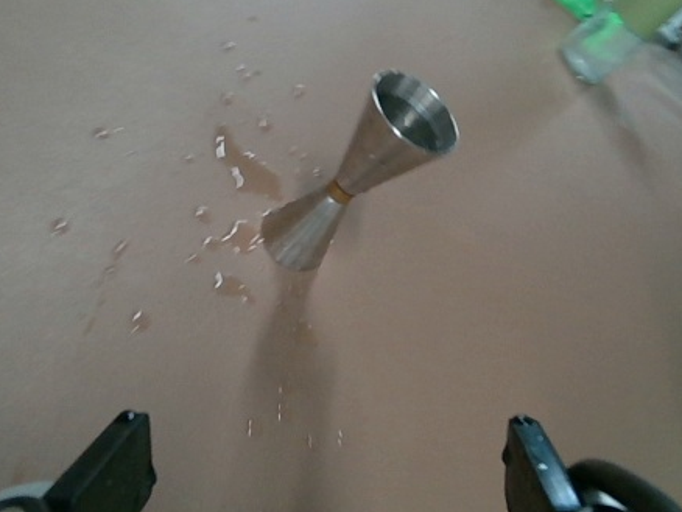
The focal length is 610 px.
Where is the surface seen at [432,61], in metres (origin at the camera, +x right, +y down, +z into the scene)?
(0.087, -0.186, 0.562)

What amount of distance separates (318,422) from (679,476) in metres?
0.313

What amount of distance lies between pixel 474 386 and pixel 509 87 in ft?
1.234

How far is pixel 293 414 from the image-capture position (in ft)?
0.982

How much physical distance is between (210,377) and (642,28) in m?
0.679

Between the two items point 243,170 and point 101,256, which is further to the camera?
point 243,170

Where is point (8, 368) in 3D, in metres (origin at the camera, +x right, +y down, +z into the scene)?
(-0.129, 0.043, 0.241)

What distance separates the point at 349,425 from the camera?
31.4 cm

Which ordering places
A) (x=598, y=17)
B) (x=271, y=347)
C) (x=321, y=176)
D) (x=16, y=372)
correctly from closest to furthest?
(x=16, y=372) < (x=271, y=347) < (x=321, y=176) < (x=598, y=17)

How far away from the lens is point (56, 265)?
0.271m

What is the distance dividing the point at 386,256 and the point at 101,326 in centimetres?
18.4

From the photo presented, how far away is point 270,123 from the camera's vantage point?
0.393 metres

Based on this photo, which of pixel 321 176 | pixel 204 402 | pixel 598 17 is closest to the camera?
pixel 204 402

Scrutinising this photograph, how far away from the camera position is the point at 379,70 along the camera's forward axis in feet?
1.645

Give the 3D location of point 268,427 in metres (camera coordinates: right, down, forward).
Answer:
(-0.034, 0.080, 0.289)

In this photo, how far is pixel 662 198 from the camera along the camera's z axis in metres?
0.711

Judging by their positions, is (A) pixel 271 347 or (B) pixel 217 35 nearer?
(A) pixel 271 347

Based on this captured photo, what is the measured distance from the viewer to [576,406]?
1.388ft

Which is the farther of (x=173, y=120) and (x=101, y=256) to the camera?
(x=173, y=120)

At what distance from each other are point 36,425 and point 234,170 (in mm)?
173

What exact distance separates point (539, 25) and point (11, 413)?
770 mm

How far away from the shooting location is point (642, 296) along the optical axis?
1.833ft

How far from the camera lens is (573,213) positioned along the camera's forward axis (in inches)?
22.34
